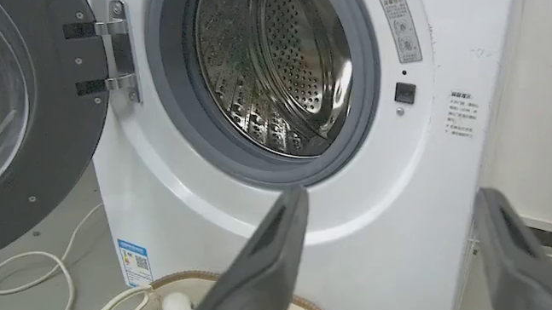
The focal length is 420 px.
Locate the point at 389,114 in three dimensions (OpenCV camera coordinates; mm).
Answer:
(127, -47, 464)

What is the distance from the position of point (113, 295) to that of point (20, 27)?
0.53m

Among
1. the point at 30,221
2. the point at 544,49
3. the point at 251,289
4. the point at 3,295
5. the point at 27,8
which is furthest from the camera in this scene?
the point at 3,295

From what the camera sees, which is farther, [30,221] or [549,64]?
[549,64]

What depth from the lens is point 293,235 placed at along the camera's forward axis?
3.84 inches

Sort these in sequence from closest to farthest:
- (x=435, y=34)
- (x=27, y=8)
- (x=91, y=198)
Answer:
1. (x=435, y=34)
2. (x=27, y=8)
3. (x=91, y=198)

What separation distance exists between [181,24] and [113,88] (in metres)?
0.13

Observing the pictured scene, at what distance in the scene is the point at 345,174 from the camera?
525mm

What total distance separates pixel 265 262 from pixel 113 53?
61.7 cm

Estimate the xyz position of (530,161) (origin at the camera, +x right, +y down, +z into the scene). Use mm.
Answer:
(570, 11, 854)

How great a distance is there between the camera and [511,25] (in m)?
0.35

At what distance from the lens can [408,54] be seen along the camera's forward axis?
1.405 feet

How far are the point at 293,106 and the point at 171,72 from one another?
1.204 ft

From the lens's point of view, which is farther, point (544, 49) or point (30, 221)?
point (544, 49)

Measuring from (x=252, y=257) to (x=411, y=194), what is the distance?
0.40m

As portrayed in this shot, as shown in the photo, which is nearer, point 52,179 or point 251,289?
point 251,289

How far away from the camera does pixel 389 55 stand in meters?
0.44

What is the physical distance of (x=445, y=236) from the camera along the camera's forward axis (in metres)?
0.46

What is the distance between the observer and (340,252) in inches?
21.67

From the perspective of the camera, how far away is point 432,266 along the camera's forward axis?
0.48m

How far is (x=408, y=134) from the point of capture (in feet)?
1.50

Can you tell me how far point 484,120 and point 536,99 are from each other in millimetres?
546

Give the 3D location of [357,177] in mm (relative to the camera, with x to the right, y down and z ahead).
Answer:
(100, 27, 517)
